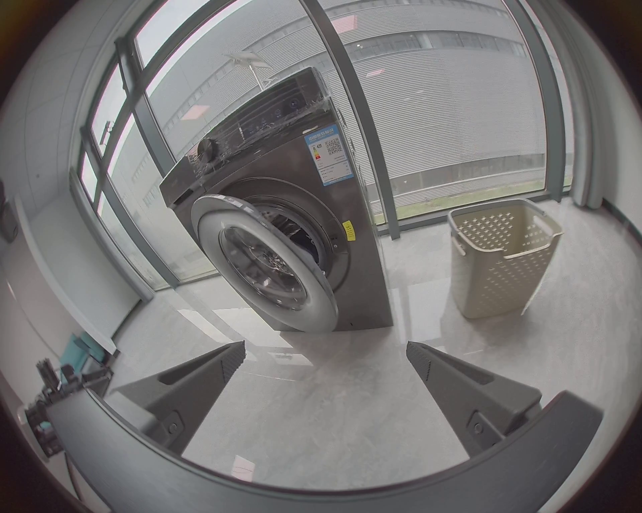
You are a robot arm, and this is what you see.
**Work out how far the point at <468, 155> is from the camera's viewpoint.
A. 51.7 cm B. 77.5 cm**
B

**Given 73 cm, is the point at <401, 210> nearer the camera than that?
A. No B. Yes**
A

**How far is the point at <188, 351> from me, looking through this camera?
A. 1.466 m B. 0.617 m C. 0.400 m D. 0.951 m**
D

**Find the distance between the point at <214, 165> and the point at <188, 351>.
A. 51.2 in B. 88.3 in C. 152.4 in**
A

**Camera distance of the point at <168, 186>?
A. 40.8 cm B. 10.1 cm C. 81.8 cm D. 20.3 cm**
A

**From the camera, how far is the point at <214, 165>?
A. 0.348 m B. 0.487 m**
A

